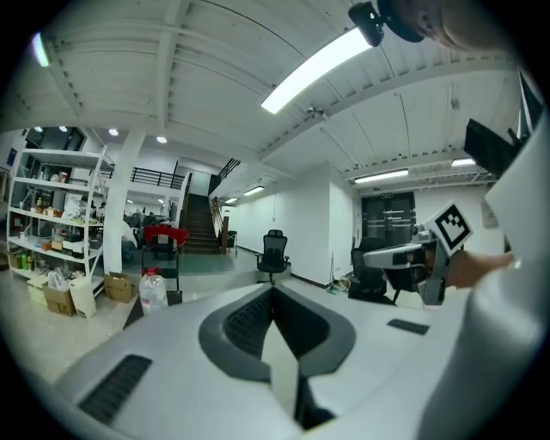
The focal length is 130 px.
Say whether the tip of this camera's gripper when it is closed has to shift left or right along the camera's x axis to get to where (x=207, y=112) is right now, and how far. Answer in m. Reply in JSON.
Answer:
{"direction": "left", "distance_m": 1.020}

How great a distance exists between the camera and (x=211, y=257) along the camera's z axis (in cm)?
341.1

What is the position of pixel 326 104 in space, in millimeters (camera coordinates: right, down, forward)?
(721, -1557, 1323)

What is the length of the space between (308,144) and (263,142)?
2.856ft

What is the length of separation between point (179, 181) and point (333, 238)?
8547 millimetres

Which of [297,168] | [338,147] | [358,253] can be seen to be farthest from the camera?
[297,168]

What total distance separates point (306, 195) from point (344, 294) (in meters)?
2.383

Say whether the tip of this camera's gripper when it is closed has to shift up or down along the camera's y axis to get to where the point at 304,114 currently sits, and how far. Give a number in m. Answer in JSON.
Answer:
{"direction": "up", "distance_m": 1.603}

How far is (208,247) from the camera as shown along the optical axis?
13.286 feet

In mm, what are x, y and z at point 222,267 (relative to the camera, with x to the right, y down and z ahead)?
(-1123, 1050, 2655)

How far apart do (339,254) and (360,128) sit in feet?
8.715

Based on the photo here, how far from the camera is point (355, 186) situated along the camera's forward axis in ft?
12.249

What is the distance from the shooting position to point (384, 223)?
3600mm

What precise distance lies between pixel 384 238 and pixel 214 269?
5069 millimetres

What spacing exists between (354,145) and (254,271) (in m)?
3.237

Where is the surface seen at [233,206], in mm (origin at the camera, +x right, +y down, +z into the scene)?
(-2055, -694, 6499)

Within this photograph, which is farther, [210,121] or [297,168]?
[297,168]

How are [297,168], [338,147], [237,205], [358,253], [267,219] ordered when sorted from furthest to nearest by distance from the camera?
[237,205] → [267,219] → [297,168] → [338,147] → [358,253]

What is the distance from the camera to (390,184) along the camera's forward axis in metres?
3.159

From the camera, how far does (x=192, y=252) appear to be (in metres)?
3.550

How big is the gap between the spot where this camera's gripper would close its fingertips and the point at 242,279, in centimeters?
270.8

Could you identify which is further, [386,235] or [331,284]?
[386,235]

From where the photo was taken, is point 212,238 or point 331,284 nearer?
point 331,284

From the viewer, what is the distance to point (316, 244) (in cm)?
281.0

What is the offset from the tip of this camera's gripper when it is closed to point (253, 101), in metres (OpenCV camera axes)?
(-0.283, -1.676, 1.291)

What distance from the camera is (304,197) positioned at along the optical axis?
126.94 inches

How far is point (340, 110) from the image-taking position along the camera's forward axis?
123.4cm
